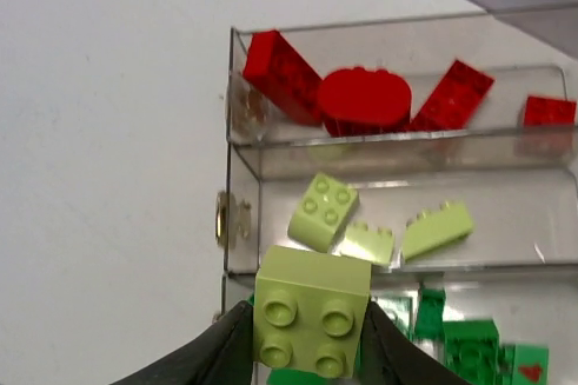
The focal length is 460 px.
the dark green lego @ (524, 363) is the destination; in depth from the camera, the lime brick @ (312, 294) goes farther
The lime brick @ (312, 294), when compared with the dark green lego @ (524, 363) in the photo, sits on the left.
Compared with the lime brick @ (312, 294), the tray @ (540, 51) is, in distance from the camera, farther.
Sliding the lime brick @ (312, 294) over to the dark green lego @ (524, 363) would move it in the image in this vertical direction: down.
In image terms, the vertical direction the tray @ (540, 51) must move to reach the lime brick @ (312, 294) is down.
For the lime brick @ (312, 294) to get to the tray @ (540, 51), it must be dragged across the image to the right.
